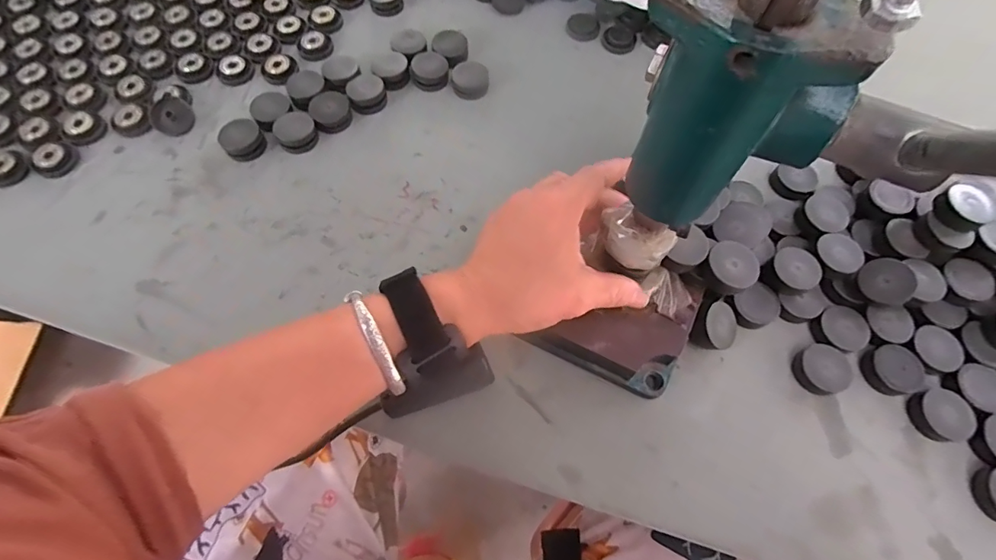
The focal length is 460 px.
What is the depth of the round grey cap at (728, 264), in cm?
29.8
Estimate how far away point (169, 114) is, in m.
0.388
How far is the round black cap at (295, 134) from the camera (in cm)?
38.6
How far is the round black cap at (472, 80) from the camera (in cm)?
41.8
